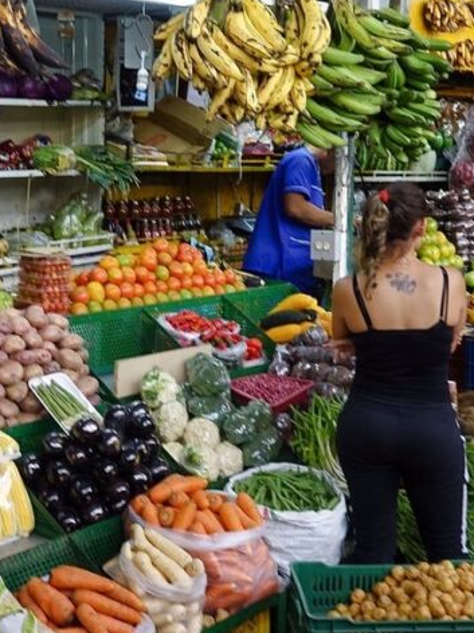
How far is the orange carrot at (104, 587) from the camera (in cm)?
295.1
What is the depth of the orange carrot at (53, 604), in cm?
284.8
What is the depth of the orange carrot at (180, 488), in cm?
332.8
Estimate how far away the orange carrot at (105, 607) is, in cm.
286.3
